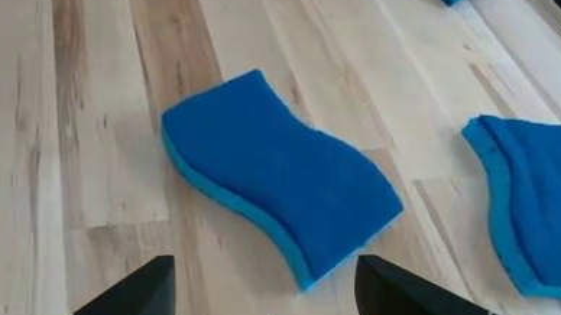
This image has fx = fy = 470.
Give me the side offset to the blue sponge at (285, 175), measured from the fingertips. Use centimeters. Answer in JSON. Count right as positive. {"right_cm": 1.5}
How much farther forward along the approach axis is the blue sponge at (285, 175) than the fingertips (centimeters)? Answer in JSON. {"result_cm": 10.4}
